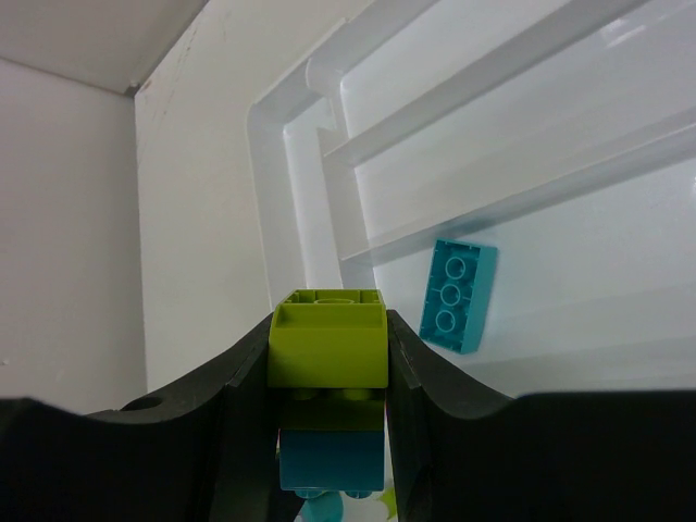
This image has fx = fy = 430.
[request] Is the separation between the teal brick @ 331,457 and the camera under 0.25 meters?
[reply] yes
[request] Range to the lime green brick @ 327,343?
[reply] 11.5 centimeters
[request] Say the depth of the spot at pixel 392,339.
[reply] 11.5 centimeters
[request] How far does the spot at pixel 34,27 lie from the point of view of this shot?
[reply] 59.2 centimeters
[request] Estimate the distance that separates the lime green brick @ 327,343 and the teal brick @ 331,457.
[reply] 3.7 centimeters
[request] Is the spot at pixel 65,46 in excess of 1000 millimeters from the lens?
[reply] no
